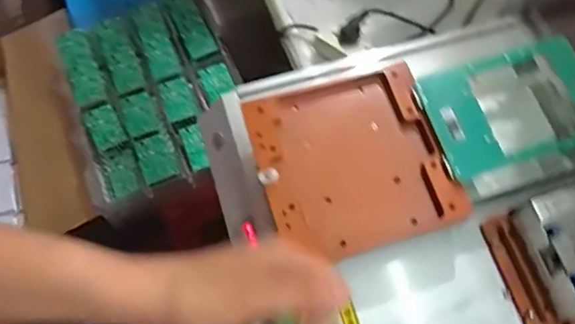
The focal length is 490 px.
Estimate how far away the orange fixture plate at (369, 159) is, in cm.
53.2
